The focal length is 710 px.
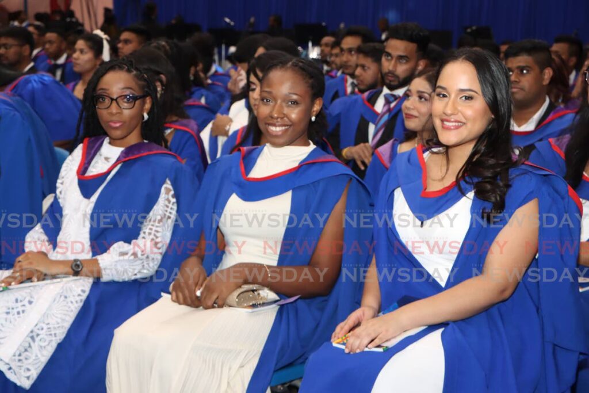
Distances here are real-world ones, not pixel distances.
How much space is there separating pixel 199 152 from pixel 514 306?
7.27 feet

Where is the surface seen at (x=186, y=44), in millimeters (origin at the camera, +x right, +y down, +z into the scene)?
(-895, -1266, 5883)

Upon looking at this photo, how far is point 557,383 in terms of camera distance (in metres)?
2.21

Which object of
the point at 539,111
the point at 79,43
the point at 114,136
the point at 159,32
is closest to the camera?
the point at 114,136

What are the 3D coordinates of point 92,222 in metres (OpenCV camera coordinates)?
(-0.83, 0.11, 2.91)

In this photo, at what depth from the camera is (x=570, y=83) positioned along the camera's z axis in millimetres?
7590

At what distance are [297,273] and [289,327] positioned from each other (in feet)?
0.64

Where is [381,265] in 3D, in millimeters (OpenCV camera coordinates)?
(297, 235, 2416)

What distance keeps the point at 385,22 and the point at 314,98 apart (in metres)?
10.7

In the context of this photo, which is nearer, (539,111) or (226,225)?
(226,225)

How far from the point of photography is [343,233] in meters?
2.66

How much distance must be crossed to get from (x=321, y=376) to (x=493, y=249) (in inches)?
25.6

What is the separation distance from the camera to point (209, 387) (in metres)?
2.33

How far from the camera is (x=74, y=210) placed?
9.73 feet

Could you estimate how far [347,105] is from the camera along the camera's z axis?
4.56 metres

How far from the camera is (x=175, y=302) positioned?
267cm

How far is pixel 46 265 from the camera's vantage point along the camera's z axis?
2795 millimetres

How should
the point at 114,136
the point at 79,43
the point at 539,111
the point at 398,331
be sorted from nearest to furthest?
the point at 398,331 → the point at 114,136 → the point at 539,111 → the point at 79,43

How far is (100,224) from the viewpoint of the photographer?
2900 mm

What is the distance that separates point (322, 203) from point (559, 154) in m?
1.10

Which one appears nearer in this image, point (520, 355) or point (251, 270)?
point (520, 355)

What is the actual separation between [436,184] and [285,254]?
0.64 m
